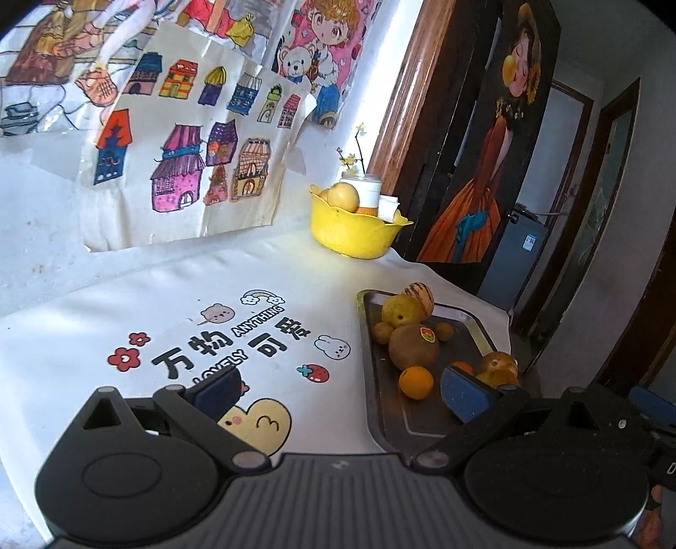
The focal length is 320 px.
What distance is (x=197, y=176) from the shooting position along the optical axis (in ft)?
1.186

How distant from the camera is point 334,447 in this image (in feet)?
0.744

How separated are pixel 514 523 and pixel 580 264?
2.601 m

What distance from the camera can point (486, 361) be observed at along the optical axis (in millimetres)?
337

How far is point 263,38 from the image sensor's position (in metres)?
0.320

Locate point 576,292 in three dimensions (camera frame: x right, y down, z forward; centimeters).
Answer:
(129.4, -0.5, 136.8)

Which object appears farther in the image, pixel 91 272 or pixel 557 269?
pixel 557 269

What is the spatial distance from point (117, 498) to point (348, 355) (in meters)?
0.310

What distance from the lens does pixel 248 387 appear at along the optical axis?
0.837 feet

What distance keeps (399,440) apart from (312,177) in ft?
1.788

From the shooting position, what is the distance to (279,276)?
0.463m

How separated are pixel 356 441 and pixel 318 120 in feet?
1.826

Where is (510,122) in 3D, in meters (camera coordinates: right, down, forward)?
(0.688, -0.691, 0.997)

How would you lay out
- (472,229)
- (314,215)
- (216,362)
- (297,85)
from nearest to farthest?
1. (216,362)
2. (297,85)
3. (314,215)
4. (472,229)

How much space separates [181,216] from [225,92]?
17.6 centimetres

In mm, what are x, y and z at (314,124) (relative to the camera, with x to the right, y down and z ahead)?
(-51, -326, 543)

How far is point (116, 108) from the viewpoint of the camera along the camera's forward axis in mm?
212

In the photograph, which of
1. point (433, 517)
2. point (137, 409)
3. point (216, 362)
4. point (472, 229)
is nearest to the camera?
point (433, 517)

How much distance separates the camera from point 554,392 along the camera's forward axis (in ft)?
3.811

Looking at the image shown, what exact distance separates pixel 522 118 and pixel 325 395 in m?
1.414

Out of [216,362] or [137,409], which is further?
[216,362]

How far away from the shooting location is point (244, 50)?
0.310 m

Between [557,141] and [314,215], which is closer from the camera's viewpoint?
[314,215]
